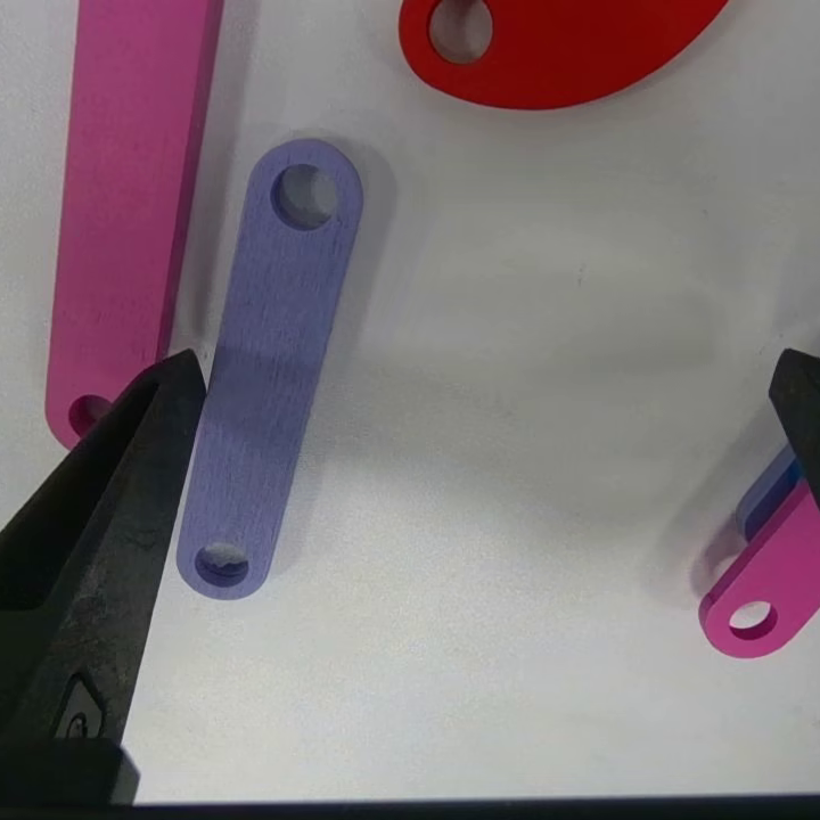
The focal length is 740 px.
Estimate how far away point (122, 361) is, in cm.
12.4
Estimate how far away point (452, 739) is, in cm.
16.8
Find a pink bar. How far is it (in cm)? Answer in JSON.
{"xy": [128, 194], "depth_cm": 11.3}
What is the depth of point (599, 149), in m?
0.119
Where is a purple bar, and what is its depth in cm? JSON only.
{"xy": [269, 382], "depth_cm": 12.9}
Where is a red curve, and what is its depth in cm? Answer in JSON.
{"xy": [557, 44], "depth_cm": 10.7}
